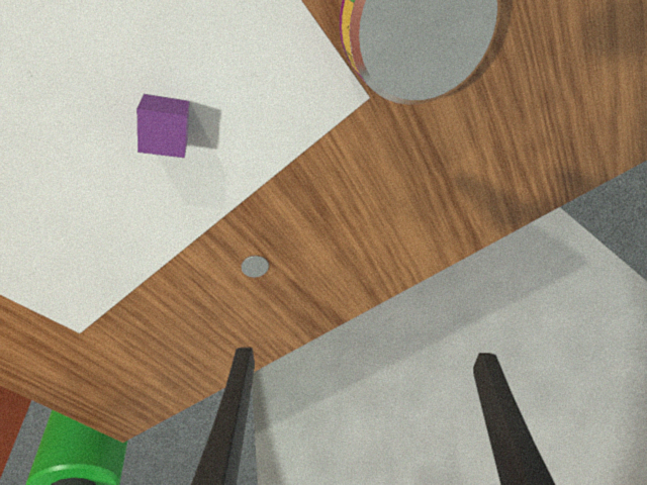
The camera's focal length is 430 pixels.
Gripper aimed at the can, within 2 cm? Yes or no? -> No
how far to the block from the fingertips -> 18.7 cm
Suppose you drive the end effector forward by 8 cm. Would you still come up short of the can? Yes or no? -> Yes
